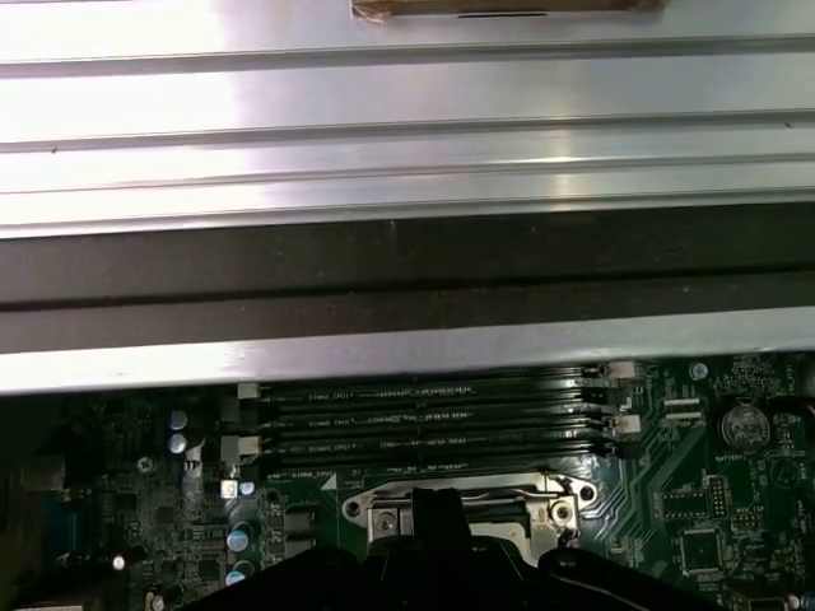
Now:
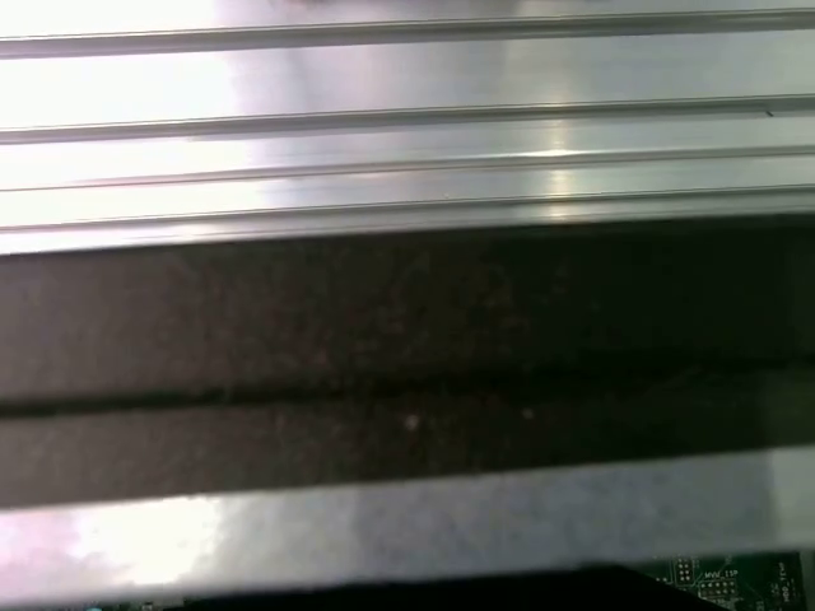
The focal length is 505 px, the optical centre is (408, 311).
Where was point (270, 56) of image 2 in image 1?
[360, 73]
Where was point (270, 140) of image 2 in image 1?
[360, 145]
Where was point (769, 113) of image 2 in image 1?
[787, 125]
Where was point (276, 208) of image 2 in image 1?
[366, 203]
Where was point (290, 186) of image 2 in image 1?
[378, 185]
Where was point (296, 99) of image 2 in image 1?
[382, 110]
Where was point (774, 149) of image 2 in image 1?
[792, 156]
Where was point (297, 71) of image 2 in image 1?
[383, 86]
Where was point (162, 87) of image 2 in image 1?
[267, 98]
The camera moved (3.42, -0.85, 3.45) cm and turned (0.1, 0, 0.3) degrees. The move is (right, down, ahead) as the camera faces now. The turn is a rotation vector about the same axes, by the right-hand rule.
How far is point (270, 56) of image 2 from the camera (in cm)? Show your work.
Same point in image 1: (360, 73)
Lens distortion: small
Corrected for the turn = (360, 73) rotated by (-0.1, 0, -0.3) degrees = (359, 74)
Shift in x = 359 - 270 = 89 px
Pixels from centre = 359 - 408 = -49 px
Depth = (focal length * move right - pixels from centre * move ahead) / shift = (505 * 3.42 - (-49) * 3.45) / 89 = (1727.1 - (-169.05)) / 89 = 1896.15 / 89 = 21.3 cm
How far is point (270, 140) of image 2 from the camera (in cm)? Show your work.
Same point in image 1: (360, 145)
Lens distortion: small
Corrected for the turn = (360, 145) rotated by (-0.1, 0, -0.3) degrees = (359, 146)
Shift in x = 359 - 270 = 89 px
Pixels from centre = 359 - 408 = -49 px
Depth = (focal length * move right - pixels from centre * move ahead) / shift = (505 * 3.42 - (-49) * 3.45) / 89 = (1727.1 - (-169.05)) / 89 = 1896.15 / 89 = 21.3 cm
